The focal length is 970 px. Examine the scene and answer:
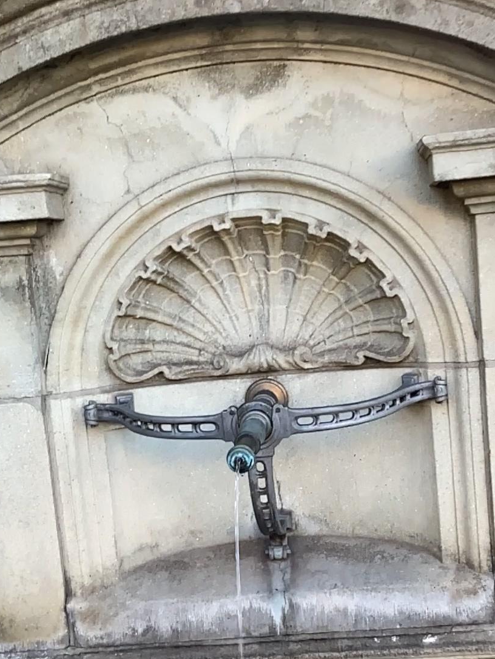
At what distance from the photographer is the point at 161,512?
6.98 ft

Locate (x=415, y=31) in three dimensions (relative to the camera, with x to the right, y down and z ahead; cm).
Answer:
(32, -56, 185)

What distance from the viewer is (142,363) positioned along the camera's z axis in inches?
83.1

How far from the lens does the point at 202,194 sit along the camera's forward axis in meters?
2.00

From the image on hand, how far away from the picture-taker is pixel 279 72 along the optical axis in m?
1.95

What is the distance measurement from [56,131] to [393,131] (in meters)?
0.68

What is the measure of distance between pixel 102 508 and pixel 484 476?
819 millimetres

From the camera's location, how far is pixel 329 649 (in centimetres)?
203

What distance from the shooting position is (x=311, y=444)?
2.12 m

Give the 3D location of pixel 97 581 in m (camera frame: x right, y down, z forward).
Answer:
(-0.33, 0.55, 2.10)

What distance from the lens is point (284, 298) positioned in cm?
210

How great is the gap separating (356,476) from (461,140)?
746mm

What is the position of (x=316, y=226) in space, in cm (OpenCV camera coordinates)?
(14, -21, 200)

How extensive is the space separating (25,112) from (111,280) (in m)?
0.37

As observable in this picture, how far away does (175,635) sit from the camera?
6.76 ft

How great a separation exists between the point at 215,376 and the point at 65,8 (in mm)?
799

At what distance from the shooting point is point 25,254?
6.61ft
